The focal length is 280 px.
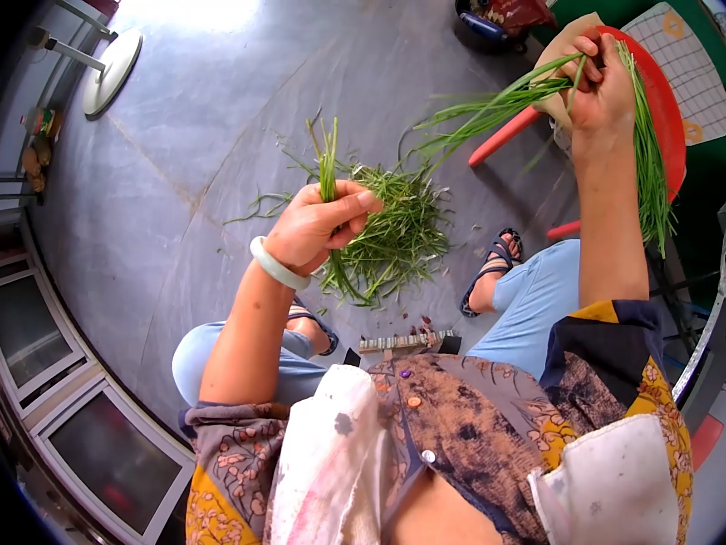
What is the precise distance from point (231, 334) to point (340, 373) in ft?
0.415

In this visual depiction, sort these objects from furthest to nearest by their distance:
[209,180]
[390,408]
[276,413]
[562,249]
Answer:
[209,180] → [562,249] → [276,413] → [390,408]

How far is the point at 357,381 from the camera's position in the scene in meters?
0.213

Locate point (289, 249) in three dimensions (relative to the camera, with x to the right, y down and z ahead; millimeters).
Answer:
(-70, -21, 258)

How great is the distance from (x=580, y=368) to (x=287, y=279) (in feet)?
1.027

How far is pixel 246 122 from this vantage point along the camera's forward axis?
2.113 feet

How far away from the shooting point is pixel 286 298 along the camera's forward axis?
28.9cm

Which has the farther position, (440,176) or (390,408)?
(440,176)

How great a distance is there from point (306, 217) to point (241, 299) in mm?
107

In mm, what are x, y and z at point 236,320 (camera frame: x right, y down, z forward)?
(-132, 50, 265)

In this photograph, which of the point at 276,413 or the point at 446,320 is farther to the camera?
the point at 446,320

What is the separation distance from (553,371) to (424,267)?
1.608 ft

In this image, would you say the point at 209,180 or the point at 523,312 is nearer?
the point at 523,312

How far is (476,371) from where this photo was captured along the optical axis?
0.270 meters

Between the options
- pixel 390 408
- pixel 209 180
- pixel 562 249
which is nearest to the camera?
pixel 390 408

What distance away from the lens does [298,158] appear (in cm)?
66.4

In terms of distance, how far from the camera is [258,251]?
262mm

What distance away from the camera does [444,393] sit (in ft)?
0.788

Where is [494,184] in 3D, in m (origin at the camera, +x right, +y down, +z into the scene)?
(0.351, -0.238, 0.667)

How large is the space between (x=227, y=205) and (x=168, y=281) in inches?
12.90

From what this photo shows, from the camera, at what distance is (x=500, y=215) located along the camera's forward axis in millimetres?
685

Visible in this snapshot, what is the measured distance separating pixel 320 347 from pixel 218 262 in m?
0.374

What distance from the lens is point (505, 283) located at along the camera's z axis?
47.5 cm
